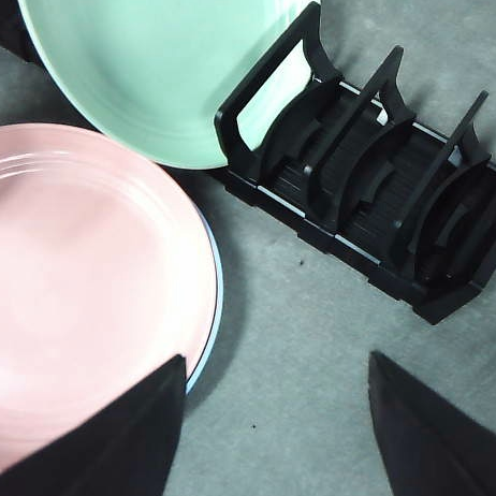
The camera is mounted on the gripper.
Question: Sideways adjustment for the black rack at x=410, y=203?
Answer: 71 mm to the right, roughly.

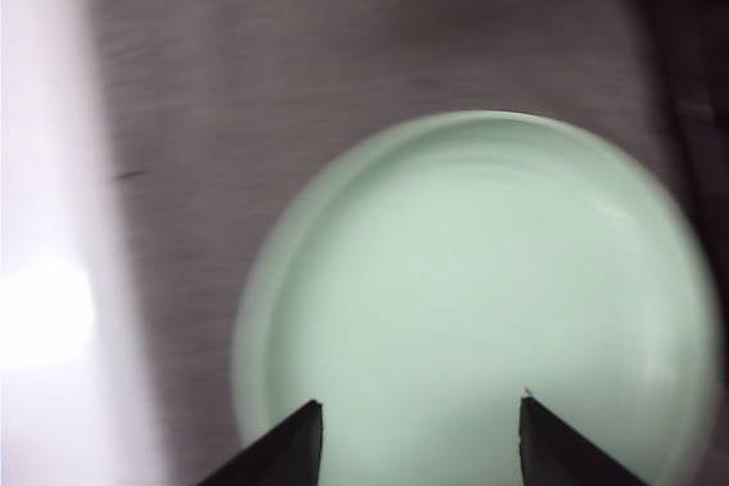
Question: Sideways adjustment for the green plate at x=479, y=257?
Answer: 27 mm to the right, roughly.

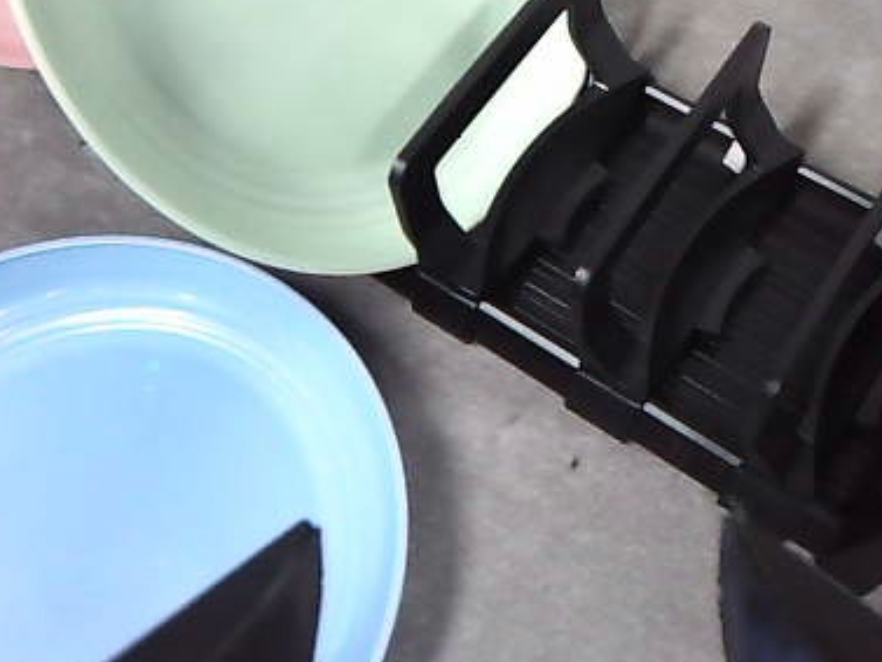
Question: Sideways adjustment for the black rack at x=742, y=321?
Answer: 74 mm to the right, roughly.

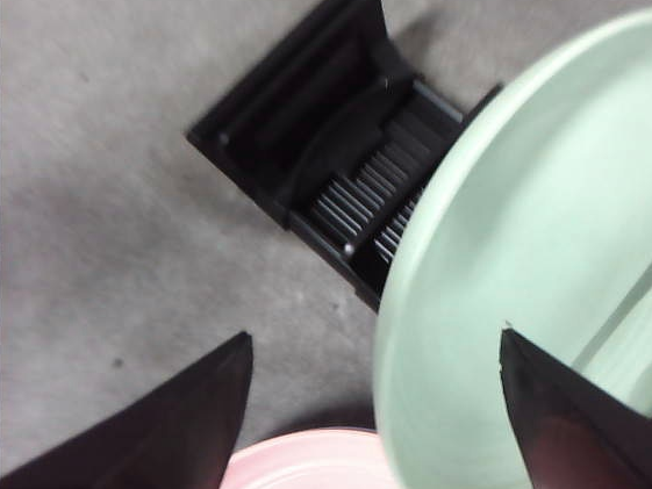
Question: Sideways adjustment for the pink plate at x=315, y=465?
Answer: 29 mm to the left, roughly.

